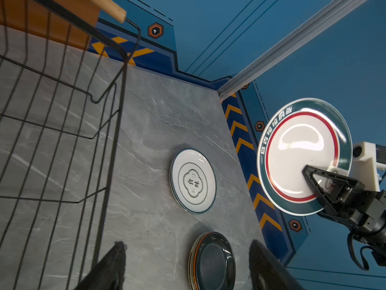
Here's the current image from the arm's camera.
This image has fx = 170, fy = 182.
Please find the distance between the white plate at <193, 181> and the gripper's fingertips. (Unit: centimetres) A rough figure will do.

Approximately 42cm.

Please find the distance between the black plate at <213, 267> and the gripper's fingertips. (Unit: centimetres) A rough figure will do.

Approximately 42cm.

